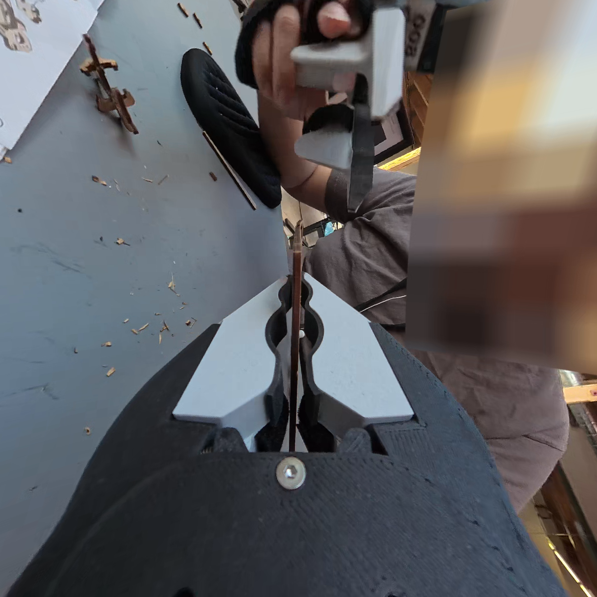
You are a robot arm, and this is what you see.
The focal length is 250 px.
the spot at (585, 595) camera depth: 398 centimetres
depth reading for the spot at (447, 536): 4 centimetres
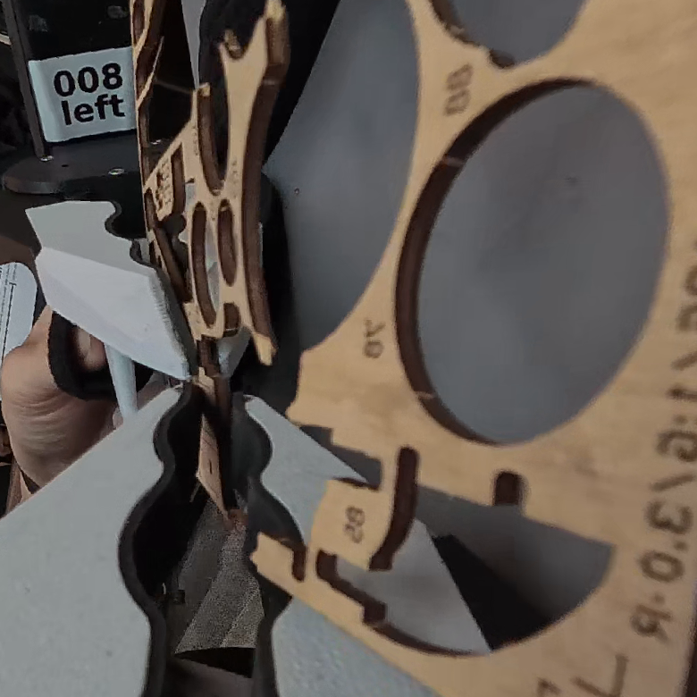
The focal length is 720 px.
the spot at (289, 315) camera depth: 21 centimetres
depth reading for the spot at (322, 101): 22 centimetres
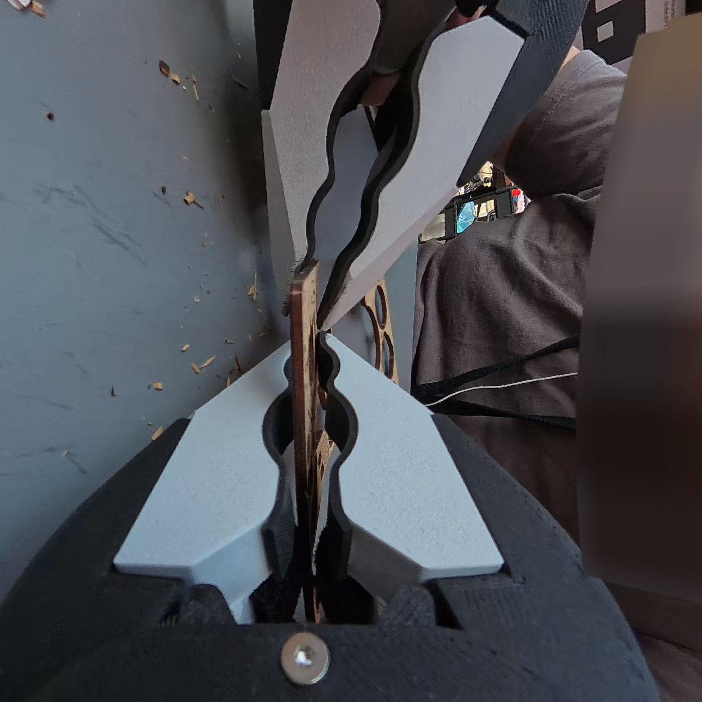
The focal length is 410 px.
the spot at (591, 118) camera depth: 36 centimetres
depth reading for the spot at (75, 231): 9 centimetres
